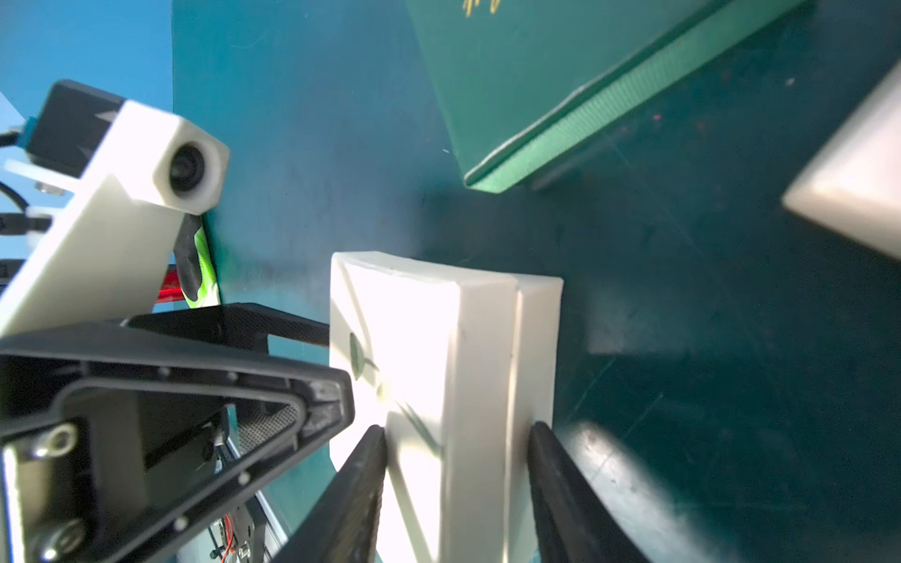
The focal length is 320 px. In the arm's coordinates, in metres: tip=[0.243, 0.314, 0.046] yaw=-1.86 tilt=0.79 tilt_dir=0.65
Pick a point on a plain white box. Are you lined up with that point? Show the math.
Plain white box: pixel (452, 345)
Where the gripper would land if lowered vertically: (450, 452)
Gap right in the image ≈ 0.014 m
Gap up in the image ≈ 0.036 m
Image right, in the arm's axes = (cos(yaw), sin(yaw)) = (cos(-1.86), sin(-1.86)) = (-0.285, -0.958)
Image up, in the arm's axes = (-sin(yaw), cos(yaw)) = (0.958, -0.285)
Move = gap right * image right + gap up * image up = 0.014 * (-0.285, -0.958) + 0.036 * (0.958, -0.285) = (0.030, -0.024) m
Target = tip + move = (0.243, 0.314) + (0.030, -0.024) = (0.273, 0.290) m
Distance to move = sqrt(0.030^2 + (-0.024)^2) = 0.038 m
Lined up (within 0.02 m)? 0.038 >= 0.02, so no
